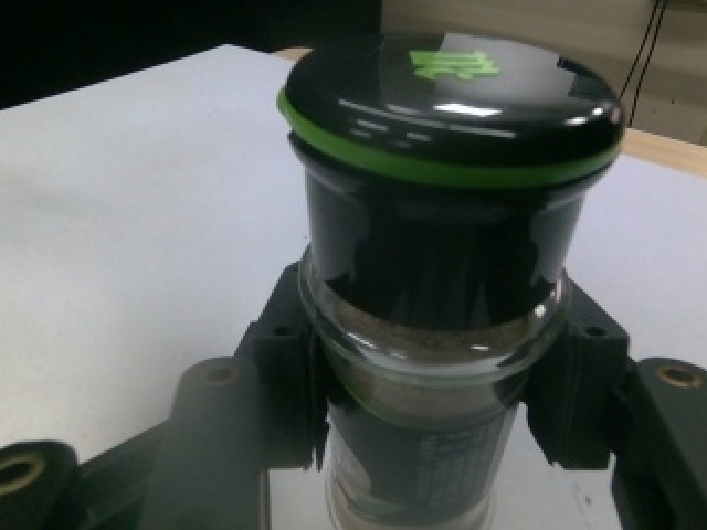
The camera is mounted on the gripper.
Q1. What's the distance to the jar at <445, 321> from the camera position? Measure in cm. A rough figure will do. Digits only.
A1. 6

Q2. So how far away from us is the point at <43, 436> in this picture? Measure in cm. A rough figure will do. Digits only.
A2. 17

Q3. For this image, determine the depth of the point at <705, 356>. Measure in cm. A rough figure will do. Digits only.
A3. 18

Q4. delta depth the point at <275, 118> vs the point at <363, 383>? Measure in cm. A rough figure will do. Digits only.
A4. 31

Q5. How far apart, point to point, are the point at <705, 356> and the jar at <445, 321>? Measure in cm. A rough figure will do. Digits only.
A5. 18

